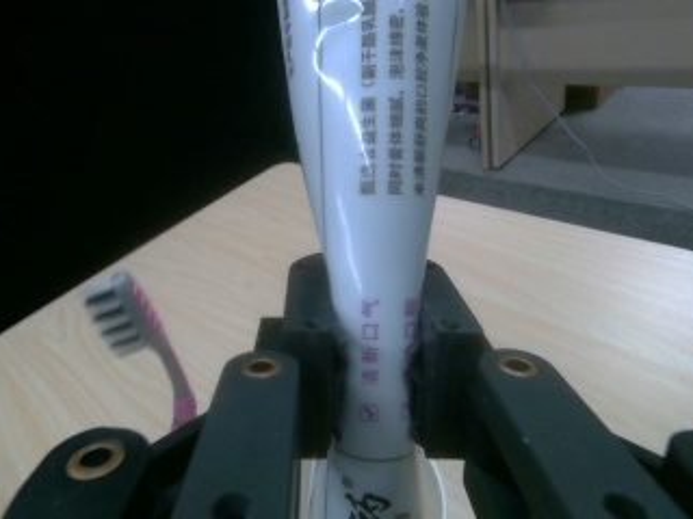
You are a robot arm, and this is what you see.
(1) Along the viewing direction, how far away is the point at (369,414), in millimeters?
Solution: roughly 81 millimeters
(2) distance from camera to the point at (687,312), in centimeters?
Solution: roughly 31.5 centimeters
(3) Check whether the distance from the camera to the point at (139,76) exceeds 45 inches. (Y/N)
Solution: N
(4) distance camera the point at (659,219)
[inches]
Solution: roughly 50.4 inches
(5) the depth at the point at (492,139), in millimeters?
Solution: roughly 1629 millimeters
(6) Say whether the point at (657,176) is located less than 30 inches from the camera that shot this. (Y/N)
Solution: N
